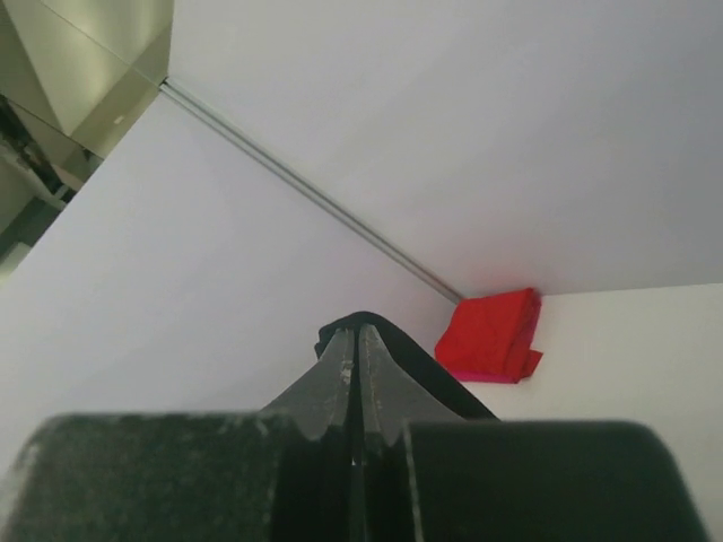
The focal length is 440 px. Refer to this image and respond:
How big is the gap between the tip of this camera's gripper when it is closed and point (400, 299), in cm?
101.7

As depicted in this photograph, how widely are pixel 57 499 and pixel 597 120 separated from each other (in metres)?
0.629

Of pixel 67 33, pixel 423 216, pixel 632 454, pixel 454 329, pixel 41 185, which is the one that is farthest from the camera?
pixel 41 185

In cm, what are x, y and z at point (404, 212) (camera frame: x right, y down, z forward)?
(9.2, -13.9, 95.9)

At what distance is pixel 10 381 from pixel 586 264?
1.070 meters

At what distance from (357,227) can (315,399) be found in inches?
40.66

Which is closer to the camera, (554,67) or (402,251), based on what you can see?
(554,67)

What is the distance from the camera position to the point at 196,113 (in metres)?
0.952

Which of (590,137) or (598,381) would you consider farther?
(598,381)

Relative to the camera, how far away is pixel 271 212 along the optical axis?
1.026 m

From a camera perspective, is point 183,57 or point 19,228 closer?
point 183,57

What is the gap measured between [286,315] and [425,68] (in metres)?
0.622

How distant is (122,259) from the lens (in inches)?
34.72

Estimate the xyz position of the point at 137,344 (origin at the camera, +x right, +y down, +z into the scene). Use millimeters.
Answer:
(-452, 136, 879)

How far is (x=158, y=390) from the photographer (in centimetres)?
88.8

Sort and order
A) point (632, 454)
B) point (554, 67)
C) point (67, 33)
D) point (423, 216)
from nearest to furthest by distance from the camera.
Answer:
point (632, 454)
point (554, 67)
point (423, 216)
point (67, 33)

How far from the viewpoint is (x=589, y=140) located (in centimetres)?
56.9

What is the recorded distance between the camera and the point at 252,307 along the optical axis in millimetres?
985

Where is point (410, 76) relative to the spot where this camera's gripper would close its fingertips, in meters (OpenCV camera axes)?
(0.069, -0.300, 0.467)

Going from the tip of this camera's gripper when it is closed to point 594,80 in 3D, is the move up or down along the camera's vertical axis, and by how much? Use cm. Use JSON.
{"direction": "up", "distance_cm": 24.0}

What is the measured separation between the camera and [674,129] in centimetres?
49.9

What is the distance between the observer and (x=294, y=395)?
8.5cm

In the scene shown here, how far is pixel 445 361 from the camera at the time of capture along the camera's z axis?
1062mm

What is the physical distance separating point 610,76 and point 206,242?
2.583 feet

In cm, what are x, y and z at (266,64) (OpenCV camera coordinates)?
(-16.4, -35.9, 74.2)

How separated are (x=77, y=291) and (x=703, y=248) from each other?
3.517ft

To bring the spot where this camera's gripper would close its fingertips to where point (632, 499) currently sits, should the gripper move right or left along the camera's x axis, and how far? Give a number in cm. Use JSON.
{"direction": "right", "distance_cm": 2.0}
